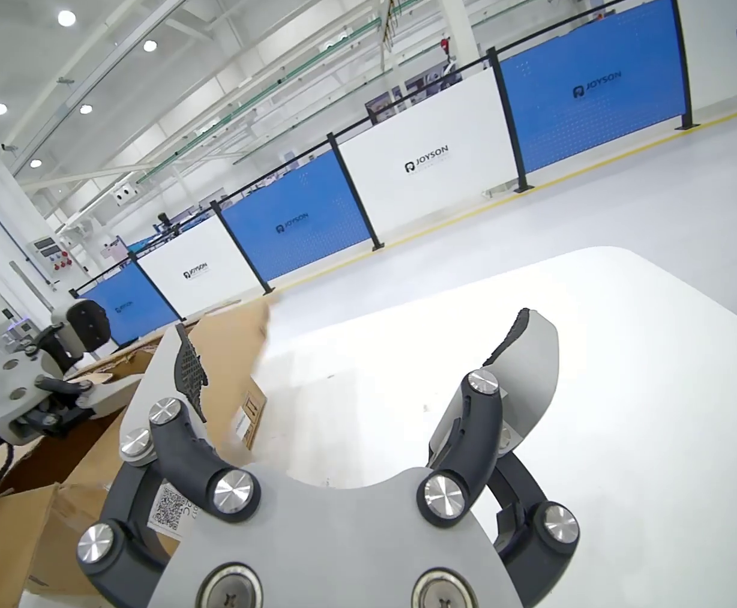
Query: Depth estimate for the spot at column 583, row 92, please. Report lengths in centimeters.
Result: about 232.0 cm
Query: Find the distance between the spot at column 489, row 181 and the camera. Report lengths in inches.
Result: about 107.3 in
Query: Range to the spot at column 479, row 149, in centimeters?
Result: about 259.1 cm
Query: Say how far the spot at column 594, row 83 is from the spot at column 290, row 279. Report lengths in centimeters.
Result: about 342.7 cm
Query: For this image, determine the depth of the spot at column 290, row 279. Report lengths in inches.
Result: about 131.3 in
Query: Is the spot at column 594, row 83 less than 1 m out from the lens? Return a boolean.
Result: false
